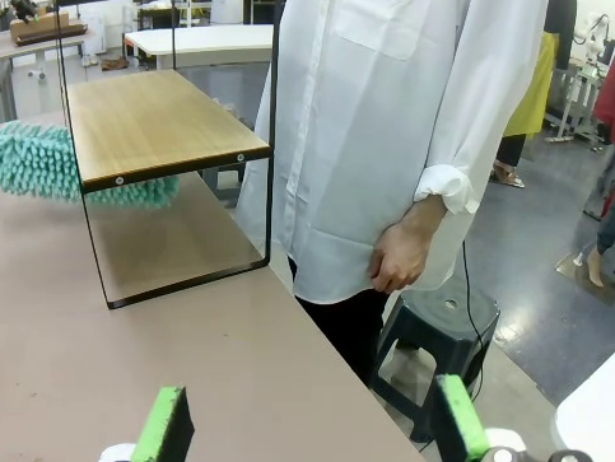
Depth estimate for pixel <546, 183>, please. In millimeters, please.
About 3139 mm
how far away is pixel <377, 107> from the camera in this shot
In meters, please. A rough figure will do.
About 0.62 m
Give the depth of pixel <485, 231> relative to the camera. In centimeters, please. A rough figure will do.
About 246 cm
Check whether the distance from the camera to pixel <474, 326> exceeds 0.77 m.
Yes
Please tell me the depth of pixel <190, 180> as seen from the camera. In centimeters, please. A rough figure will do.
About 77 cm
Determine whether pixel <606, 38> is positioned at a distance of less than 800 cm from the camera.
Yes
